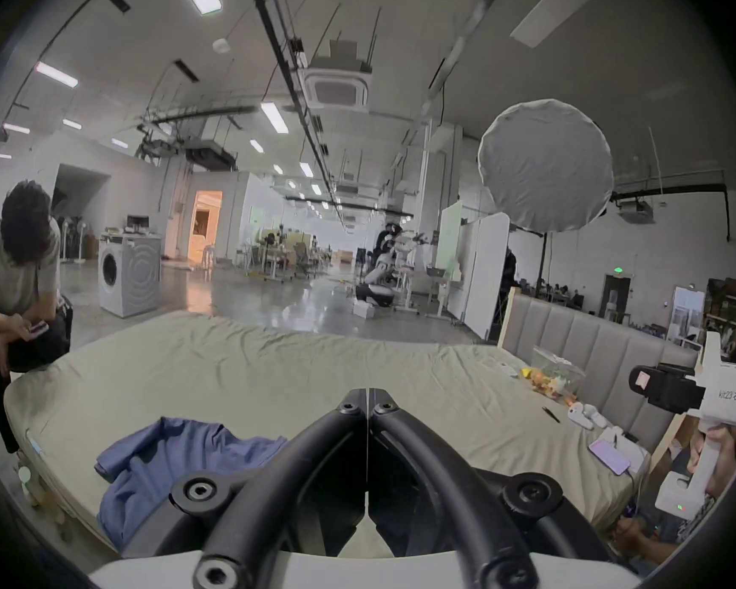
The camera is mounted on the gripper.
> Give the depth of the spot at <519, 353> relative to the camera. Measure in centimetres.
about 116.2 centimetres
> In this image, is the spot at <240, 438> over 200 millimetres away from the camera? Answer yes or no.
yes
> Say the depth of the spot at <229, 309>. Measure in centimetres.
about 285.9 centimetres
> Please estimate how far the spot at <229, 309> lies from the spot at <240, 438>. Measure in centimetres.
about 287.4 centimetres
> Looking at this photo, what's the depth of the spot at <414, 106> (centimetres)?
about 484.1 centimetres
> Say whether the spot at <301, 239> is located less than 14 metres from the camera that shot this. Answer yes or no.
yes
